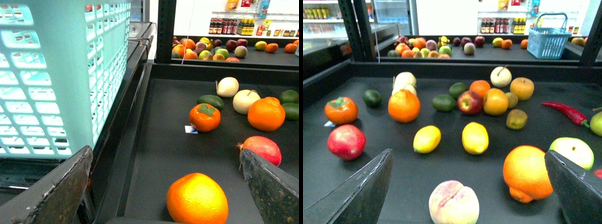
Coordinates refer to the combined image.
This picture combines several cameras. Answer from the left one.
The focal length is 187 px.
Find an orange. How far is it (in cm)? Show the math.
Location: (197, 198)
Edges: (166, 198), (226, 198)
Apparent size = 226 - 166 = 60 px
Real size: about 9.9 cm
Distance = focal length * real size / apparent size = 187 * 9.9 / 60 = 30.9 cm
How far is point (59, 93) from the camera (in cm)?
16.6
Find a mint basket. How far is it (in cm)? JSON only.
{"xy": [56, 75], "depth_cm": 15.6}
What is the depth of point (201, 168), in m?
0.458
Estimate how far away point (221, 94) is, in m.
0.750
